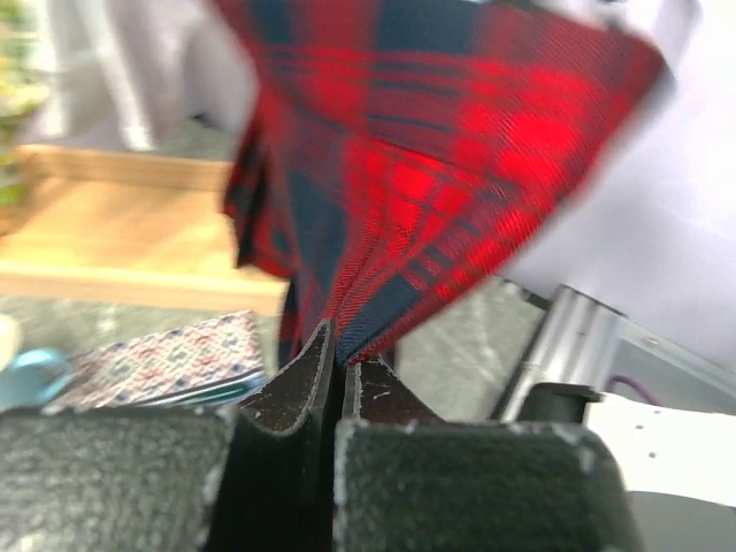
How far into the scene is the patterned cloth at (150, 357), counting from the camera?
51.9 centimetres.
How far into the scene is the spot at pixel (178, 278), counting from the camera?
53.1 centimetres.
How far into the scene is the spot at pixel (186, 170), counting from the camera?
67.9 centimetres.
